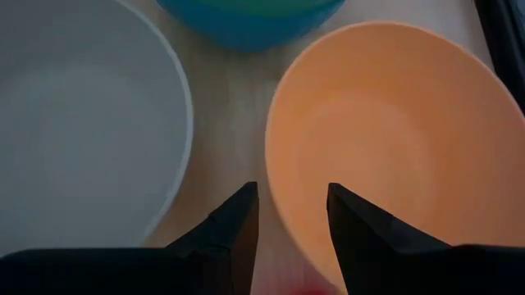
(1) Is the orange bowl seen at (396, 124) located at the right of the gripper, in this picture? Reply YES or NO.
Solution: YES
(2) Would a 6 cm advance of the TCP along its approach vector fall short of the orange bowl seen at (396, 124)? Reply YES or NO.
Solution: YES
